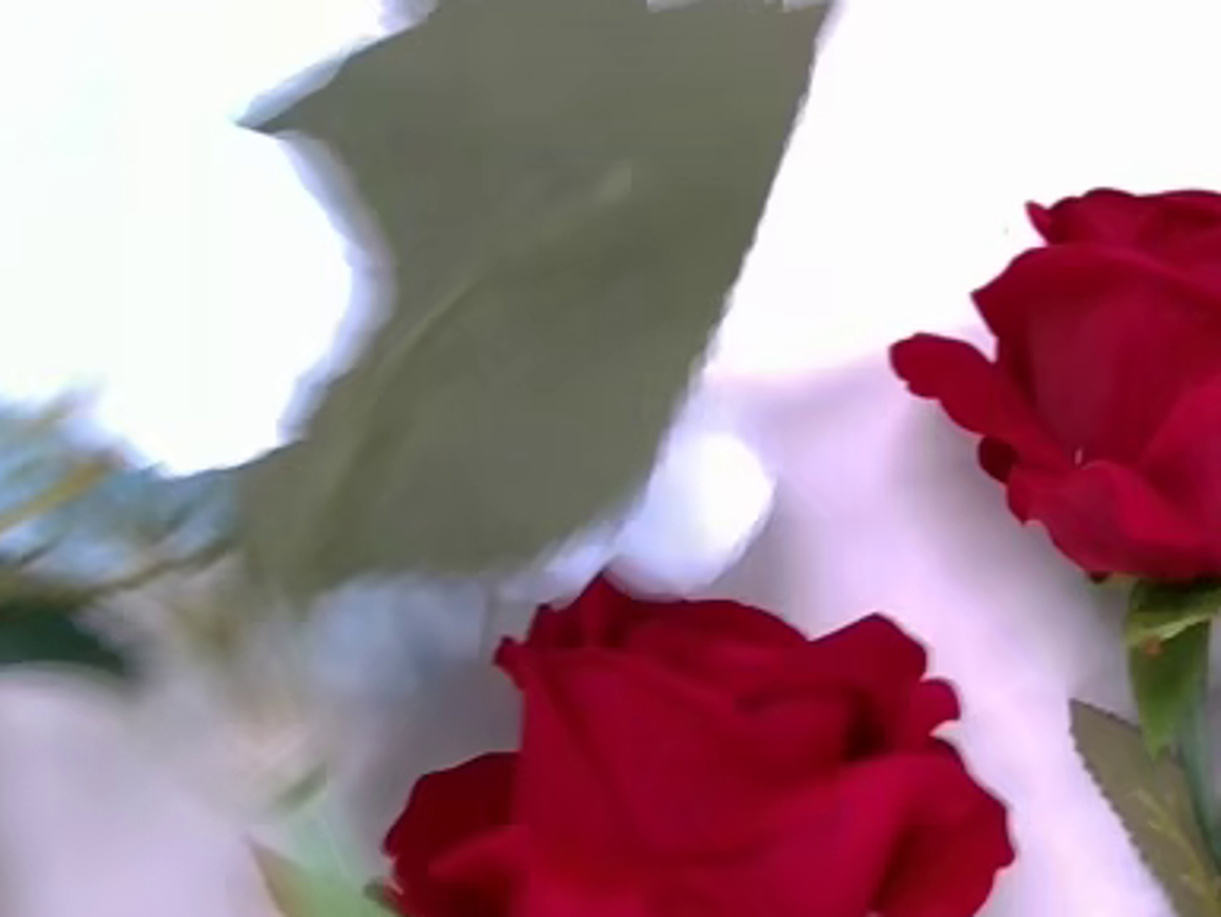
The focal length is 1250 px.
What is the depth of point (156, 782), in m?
0.225
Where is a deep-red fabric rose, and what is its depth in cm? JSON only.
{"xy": [1159, 385], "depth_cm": 17.3}
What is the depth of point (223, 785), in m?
0.226
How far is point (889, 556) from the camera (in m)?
0.232
